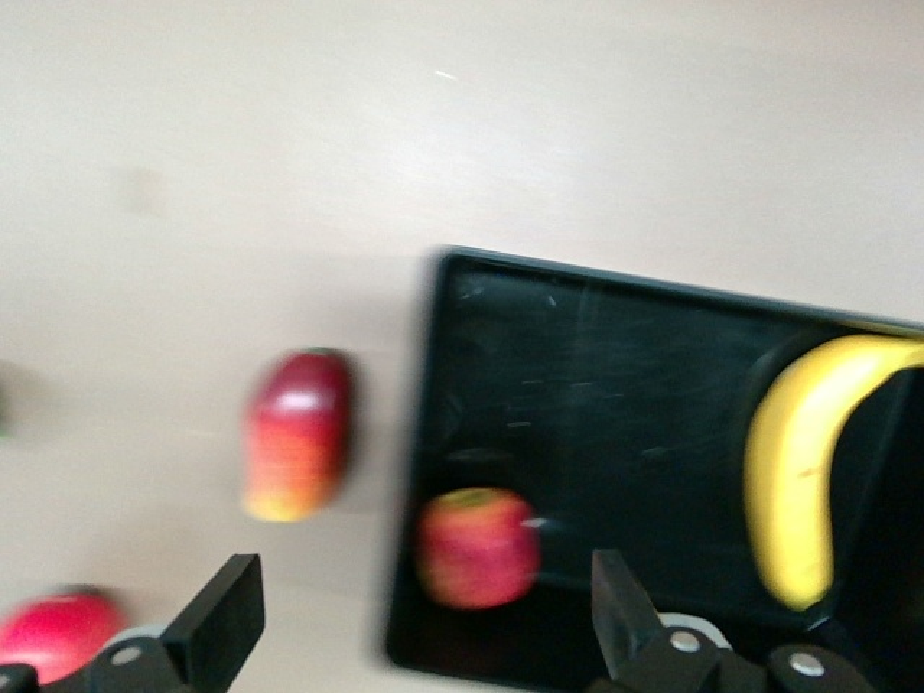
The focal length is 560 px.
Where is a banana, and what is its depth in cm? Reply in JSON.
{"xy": [797, 471], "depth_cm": 34.1}
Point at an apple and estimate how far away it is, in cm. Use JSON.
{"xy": [480, 546], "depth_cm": 35.4}
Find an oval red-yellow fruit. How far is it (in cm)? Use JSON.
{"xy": [296, 433], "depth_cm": 33.6}
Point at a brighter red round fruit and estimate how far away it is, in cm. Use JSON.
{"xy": [51, 635], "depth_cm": 38.5}
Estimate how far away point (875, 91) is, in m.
0.324
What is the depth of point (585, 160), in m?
0.343
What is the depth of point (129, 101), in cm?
35.4
